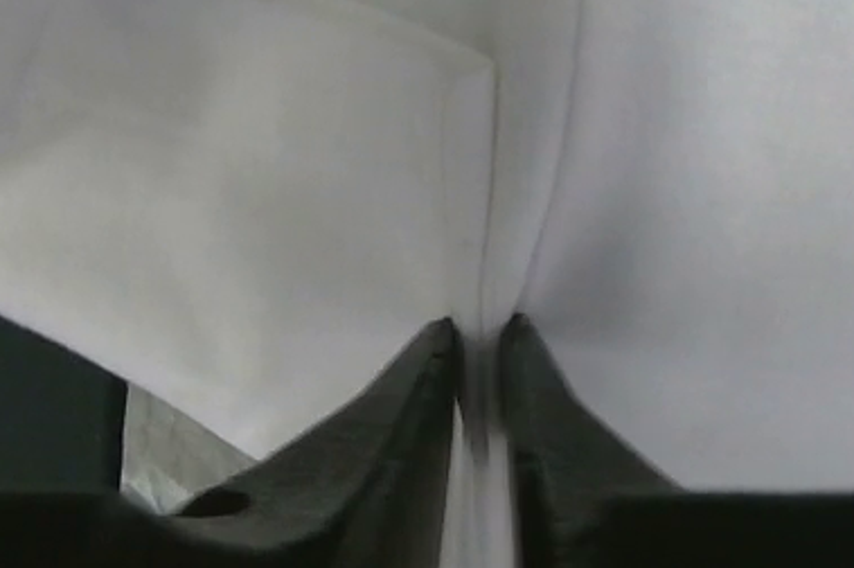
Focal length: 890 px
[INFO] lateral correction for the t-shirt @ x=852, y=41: Right.
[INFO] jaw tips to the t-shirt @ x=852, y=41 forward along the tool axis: 1.8 cm.
